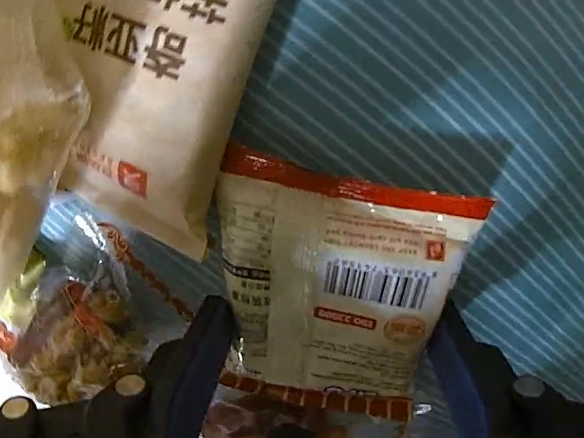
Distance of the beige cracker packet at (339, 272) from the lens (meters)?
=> That's 0.100 m.
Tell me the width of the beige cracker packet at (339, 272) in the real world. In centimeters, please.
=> It's about 5.8 cm across.
